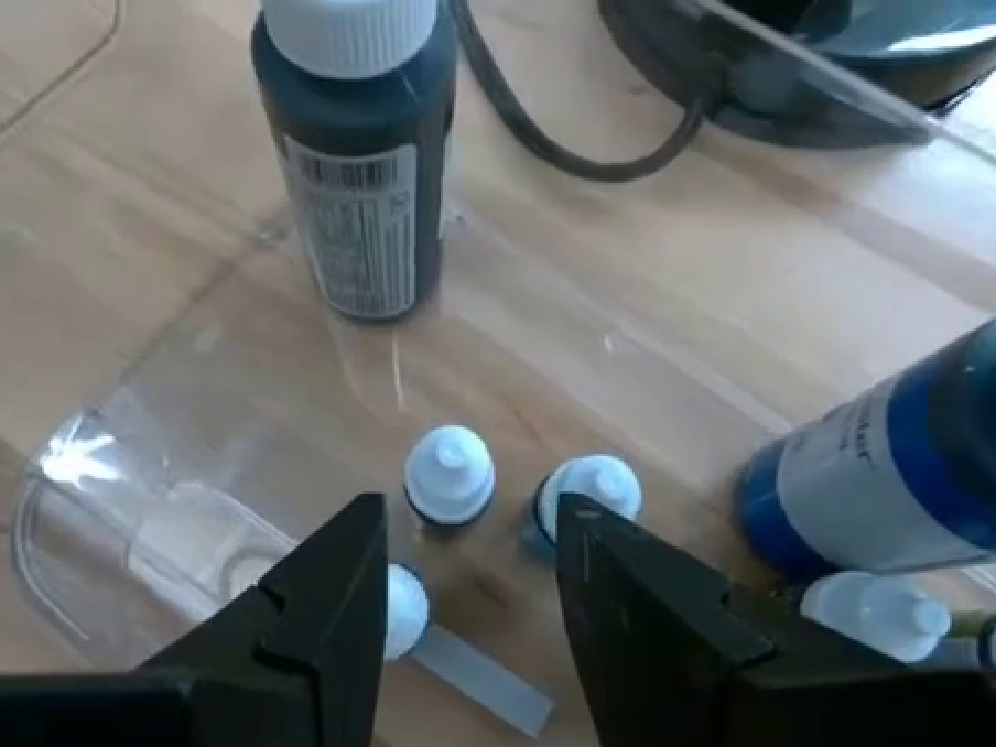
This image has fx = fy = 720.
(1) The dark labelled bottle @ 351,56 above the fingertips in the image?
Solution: yep
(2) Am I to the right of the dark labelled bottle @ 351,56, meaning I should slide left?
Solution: yep
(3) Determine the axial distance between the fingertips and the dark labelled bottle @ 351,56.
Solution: 0.9in
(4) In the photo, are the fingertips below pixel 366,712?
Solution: nope
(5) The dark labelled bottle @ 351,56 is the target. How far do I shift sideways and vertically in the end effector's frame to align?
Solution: 0.8in left, 2.6in up
